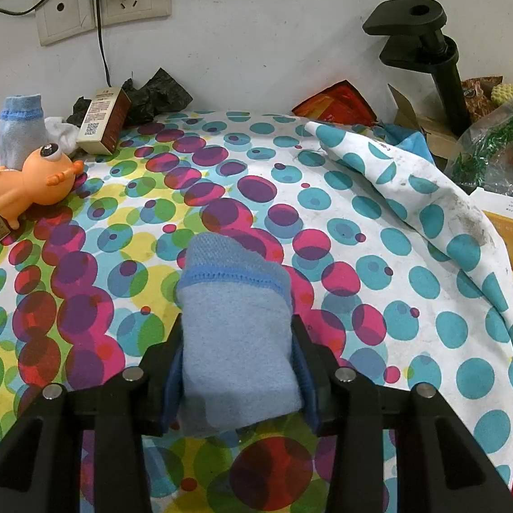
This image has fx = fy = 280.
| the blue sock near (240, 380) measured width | 4 centimetres |
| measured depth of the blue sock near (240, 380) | 8 centimetres |
